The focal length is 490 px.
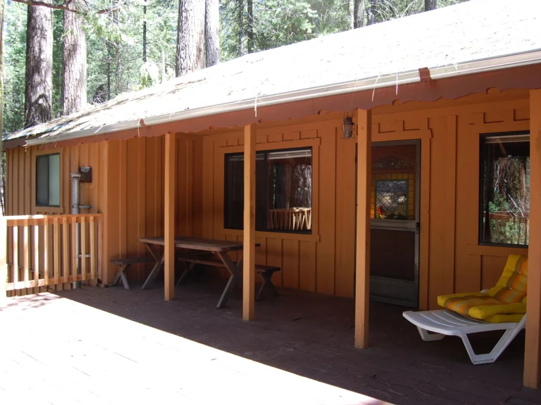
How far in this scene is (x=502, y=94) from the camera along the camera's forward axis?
4493 mm

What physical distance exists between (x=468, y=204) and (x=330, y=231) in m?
1.78

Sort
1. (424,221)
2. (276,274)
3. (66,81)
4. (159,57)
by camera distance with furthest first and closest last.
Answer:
(159,57) → (66,81) → (276,274) → (424,221)

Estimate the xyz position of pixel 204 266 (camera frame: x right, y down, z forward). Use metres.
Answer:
(-1.05, 1.00, 7.65)

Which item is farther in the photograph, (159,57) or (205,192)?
(159,57)

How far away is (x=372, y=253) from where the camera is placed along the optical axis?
5966mm

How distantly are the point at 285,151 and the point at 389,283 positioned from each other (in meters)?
2.35

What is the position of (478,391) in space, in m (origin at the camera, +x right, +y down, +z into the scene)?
(1.35, 1.23, 3.16)

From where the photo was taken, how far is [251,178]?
4897 millimetres

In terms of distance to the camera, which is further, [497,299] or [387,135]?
[387,135]

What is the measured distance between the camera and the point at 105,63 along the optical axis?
24.5 meters

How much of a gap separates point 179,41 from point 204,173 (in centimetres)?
611

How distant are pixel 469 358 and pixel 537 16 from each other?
8.83ft

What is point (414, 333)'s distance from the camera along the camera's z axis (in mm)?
4502

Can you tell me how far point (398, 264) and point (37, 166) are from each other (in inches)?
262

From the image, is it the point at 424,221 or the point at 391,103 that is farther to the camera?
the point at 424,221

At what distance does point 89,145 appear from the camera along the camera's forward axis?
7.20 metres

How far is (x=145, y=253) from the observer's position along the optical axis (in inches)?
289

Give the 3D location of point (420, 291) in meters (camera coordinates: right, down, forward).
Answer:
(1.68, 1.00, 5.44)

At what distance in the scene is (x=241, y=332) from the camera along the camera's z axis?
15.0 feet

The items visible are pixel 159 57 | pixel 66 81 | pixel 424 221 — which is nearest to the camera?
pixel 424 221

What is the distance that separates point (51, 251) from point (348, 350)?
6378mm

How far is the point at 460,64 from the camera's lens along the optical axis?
9.92ft
